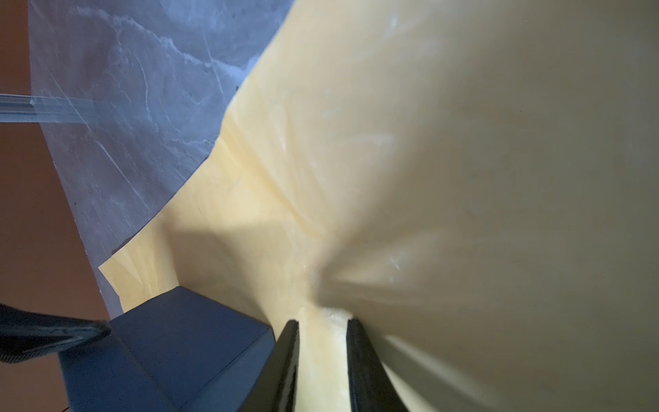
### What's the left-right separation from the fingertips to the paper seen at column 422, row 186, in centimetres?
right: 2.9 centimetres

